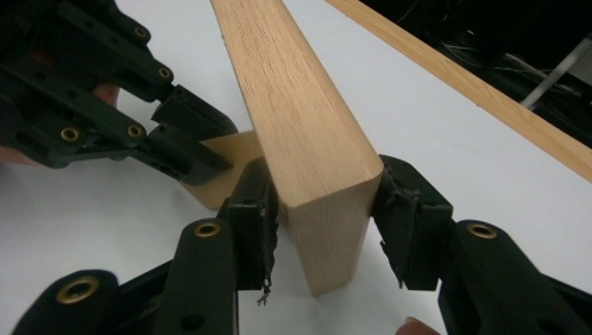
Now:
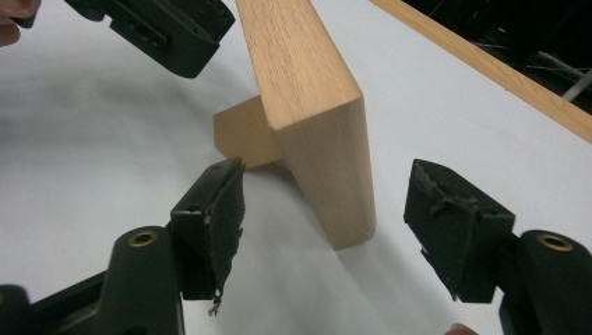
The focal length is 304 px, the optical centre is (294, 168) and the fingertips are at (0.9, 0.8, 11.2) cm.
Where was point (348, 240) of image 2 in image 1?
[328, 288]
